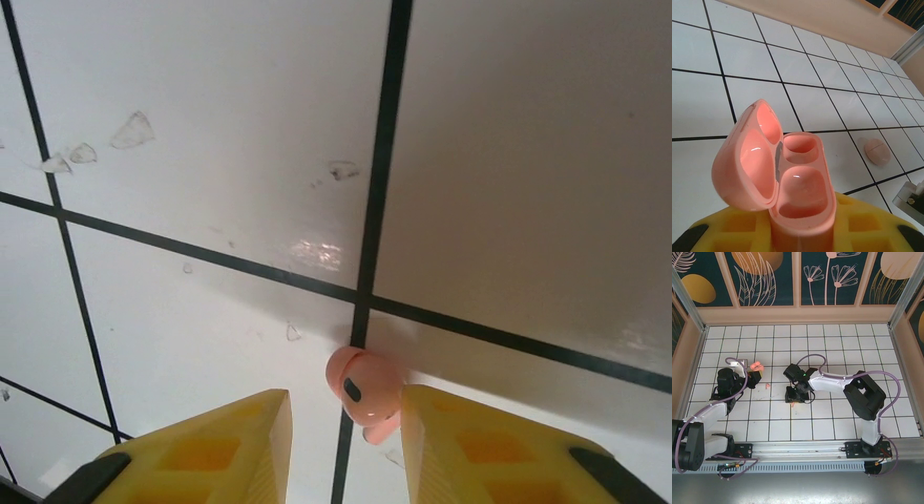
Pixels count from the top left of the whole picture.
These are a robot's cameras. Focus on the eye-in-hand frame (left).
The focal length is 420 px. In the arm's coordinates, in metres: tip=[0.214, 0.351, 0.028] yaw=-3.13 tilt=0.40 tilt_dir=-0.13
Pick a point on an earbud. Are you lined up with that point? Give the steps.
Earbud: pixel (364, 386)
Where the gripper would land: (353, 393)
Gap right in the image: about 0.003 m
Gap up in the image: about 0.002 m
Image right, in the arm's axes = (cos(yaw), sin(yaw)) = (cos(-3.13), sin(-3.13)) = (-1.000, -0.012)
Image up, in the arm's axes = (-sin(yaw), cos(yaw)) = (0.012, -1.000)
Move = gap right * image right + gap up * image up = 0.003 * (-1.000, -0.012) + 0.002 * (0.012, -1.000) = (-0.003, -0.002) m
Goal = tip + move = (0.214, 0.351) + (-0.003, -0.002) = (0.211, 0.349) m
Length of the move = sqrt((-0.003)^2 + (-0.002)^2) = 0.004 m
Lined up (within 0.02 m)? 0.004 < 0.02, so yes
